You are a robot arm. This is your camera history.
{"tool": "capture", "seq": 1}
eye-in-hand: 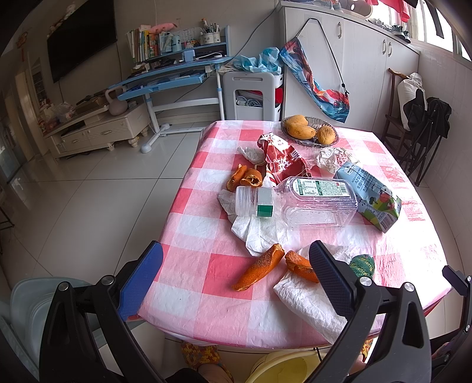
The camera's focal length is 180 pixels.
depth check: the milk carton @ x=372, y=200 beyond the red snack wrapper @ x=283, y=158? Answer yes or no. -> No.
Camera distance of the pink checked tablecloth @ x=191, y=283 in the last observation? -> 0.188 meters.
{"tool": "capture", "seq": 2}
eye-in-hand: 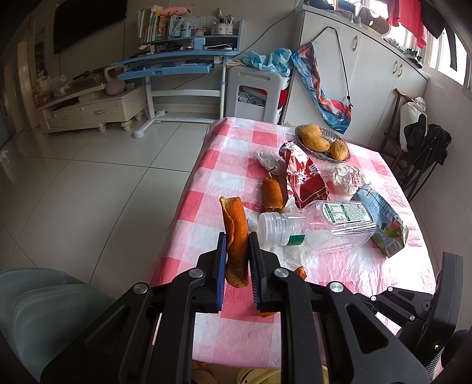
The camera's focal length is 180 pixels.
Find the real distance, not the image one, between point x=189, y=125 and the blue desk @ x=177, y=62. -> 0.546 meters.
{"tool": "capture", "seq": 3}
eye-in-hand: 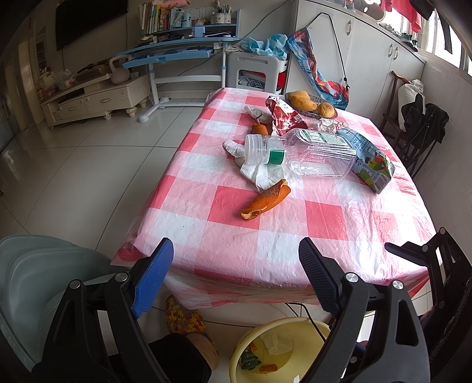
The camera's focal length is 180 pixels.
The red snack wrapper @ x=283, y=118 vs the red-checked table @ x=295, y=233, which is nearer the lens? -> The red-checked table.
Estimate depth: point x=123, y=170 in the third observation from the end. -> 1.108 meters.
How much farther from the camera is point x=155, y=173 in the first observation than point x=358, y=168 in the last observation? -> 0.800 meters.
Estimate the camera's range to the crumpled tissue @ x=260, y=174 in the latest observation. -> 0.231 meters.
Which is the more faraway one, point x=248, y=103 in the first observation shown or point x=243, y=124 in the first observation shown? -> Point x=248, y=103 in the first observation shown.
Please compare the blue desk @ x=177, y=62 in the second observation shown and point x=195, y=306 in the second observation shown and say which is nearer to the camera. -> Point x=195, y=306 in the second observation shown.
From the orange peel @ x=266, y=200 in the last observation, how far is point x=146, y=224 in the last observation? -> 0.133 meters.
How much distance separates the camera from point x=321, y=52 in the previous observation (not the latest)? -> 0.777 meters.
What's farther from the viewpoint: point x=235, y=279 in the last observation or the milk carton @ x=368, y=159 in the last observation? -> The milk carton @ x=368, y=159 in the last observation.
